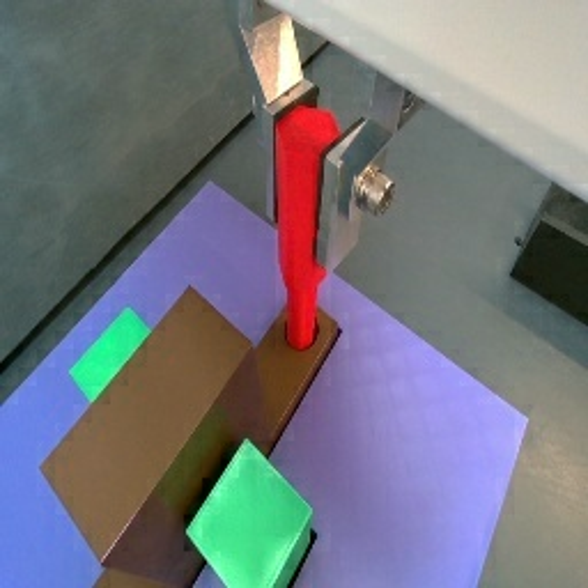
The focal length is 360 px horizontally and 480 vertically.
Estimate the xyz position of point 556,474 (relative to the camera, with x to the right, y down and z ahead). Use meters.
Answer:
(0.166, 0.082, 0.220)

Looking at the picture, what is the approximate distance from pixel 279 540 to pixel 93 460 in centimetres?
6.0

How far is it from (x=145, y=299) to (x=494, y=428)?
20.3 cm

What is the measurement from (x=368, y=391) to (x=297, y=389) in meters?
0.039

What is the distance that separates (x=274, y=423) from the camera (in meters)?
0.176

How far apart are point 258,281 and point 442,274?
156 millimetres

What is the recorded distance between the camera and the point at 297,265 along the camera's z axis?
0.151m

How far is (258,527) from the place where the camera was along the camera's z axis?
0.117 meters

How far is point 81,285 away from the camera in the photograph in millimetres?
297

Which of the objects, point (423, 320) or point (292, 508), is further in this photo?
point (423, 320)

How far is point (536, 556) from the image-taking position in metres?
0.201

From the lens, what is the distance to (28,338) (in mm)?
279

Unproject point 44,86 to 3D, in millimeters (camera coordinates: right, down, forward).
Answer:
(-189, -123, 277)

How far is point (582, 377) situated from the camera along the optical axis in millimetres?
246

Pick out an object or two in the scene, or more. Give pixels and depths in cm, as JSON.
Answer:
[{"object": "brown board", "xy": [164, 439], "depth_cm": 10.3}]

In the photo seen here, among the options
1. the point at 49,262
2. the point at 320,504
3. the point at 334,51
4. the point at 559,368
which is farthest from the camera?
the point at 334,51

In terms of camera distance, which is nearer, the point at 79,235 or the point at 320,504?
the point at 320,504

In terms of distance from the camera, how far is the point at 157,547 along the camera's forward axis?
0.114 metres
